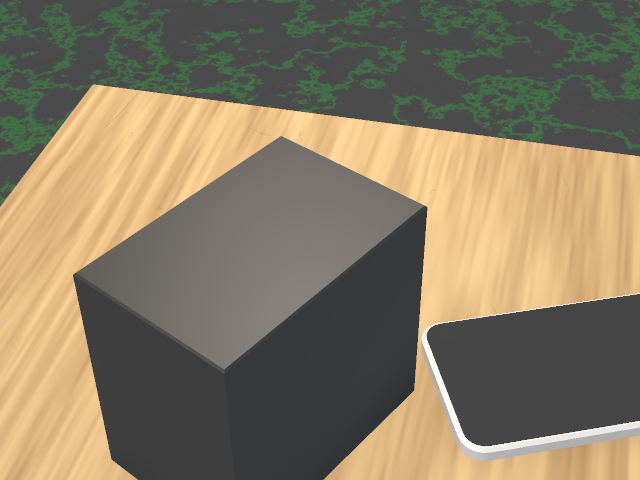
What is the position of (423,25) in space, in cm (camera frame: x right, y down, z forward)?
(20.1, -41.6, 209.7)

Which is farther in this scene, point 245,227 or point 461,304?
point 461,304

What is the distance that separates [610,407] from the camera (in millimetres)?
433

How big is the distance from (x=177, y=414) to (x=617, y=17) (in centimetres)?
192.7

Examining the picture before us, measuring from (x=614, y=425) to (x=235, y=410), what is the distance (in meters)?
0.167

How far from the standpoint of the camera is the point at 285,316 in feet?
1.128

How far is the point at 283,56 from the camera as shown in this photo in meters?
2.013

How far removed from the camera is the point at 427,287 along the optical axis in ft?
1.639

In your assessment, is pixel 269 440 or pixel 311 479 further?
pixel 311 479

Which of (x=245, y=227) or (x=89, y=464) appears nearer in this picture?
(x=245, y=227)

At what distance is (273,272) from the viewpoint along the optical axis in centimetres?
36.0

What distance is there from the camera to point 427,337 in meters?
0.463

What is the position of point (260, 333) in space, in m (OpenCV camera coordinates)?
(-0.019, 0.029, 0.338)

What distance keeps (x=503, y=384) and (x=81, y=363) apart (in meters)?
0.179

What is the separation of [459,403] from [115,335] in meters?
0.148

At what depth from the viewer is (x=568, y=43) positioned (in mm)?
2041

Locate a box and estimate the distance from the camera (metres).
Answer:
(257, 322), 0.342 metres

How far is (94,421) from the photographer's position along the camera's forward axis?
44.0cm
